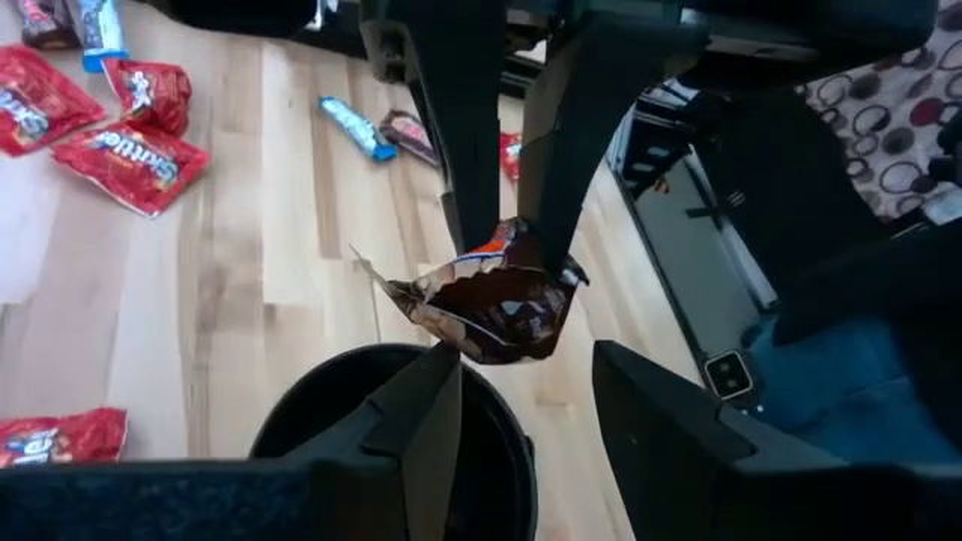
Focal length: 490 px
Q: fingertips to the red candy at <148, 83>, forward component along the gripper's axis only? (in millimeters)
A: It's 329 mm.
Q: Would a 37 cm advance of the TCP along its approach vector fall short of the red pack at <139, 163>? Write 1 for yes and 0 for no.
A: 0
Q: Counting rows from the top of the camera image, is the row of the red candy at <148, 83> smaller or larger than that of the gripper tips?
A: The row number is smaller for the red candy at <148, 83>.
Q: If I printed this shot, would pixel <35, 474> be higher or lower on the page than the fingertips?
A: Pixel <35, 474> is lower in the shot.
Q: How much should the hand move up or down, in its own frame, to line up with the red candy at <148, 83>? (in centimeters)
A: The gripper should go 6.9 cm up.
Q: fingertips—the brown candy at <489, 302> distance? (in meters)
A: That's about 0.016 m.
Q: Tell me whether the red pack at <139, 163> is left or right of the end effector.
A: Pretty sure it's left.
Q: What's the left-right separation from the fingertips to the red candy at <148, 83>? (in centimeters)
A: I'd say 28.9 cm left.
